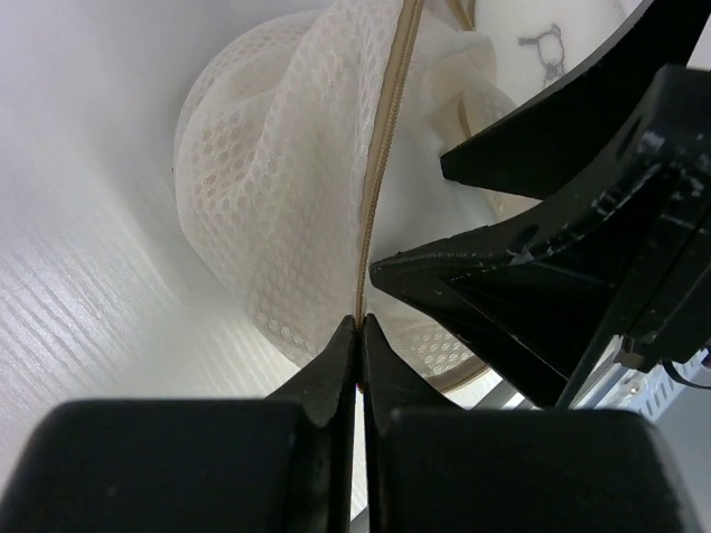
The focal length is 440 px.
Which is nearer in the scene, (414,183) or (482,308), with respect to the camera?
(482,308)

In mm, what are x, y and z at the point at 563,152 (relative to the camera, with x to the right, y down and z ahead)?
(80, -44, 167)

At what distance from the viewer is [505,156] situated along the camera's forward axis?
181 mm

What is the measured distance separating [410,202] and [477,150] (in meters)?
0.04

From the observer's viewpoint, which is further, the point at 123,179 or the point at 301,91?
the point at 123,179

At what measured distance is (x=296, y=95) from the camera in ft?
0.46

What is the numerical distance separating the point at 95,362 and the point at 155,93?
11.5 cm

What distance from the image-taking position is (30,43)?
0.17m

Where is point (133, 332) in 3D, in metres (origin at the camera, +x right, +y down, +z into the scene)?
(-0.095, 0.028, 0.189)

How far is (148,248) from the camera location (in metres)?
0.19

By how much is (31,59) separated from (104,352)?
117 millimetres

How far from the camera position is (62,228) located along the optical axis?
0.17 meters

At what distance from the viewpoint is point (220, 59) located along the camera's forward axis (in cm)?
19.0

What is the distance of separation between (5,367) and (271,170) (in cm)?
13.3

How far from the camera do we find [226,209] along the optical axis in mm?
155

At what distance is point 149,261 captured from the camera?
189 millimetres

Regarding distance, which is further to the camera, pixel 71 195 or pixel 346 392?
pixel 71 195

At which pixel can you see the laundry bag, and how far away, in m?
[265,213], 0.148 m
